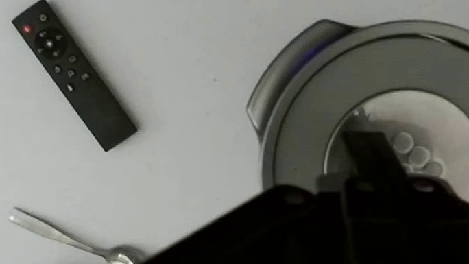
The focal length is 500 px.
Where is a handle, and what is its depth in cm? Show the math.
Position in the image: (22, 219)
Endpoints: (10, 213), (97, 255)
Span in pixels = √((97 − 10)² + (255 − 213)²) = 97 px
Physical span ≈ 9.7 cm
Distance = focal length × physical span / span in pixels = 500 × 9.7 / 97 = 50.0 cm
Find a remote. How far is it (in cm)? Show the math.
Position in the image: (53, 46)
Endpoints: (27, 9), (121, 140)
Span in pixels = √((121 − 27)² + (140 − 9)²) = 161 px
Physical span ≈ 15.1 cm
Distance = focal length × physical span / span in pixels = 500 × 15.1 / 161 = 46.9 cm
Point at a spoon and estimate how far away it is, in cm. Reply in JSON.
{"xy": [123, 256], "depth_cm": 51.4}
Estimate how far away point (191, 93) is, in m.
0.502
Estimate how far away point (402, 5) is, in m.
0.496
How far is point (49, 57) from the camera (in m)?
0.477
